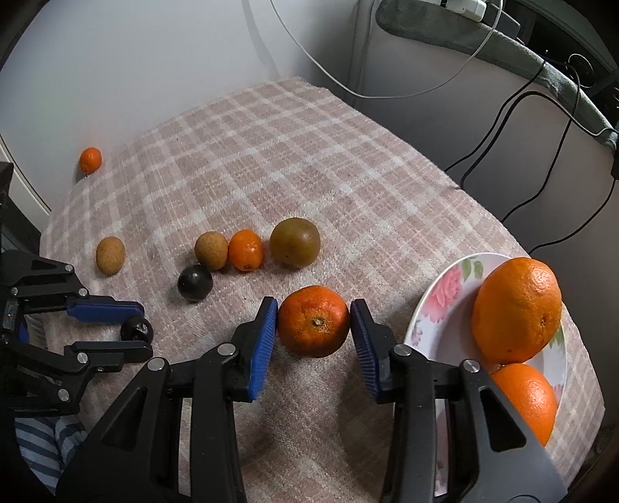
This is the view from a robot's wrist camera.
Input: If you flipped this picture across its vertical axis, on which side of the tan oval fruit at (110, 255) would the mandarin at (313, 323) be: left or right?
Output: left
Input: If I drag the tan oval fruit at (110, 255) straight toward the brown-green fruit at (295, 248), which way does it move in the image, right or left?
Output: right
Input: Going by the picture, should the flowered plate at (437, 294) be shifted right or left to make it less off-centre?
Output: left
